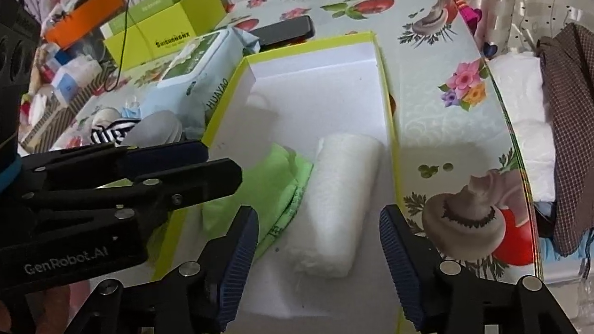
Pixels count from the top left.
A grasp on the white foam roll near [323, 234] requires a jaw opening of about 4.1 cm.
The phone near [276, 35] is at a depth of 41.1 cm.
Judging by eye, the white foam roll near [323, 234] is 15.4 cm from the camera.
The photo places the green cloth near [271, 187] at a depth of 19.9 cm.
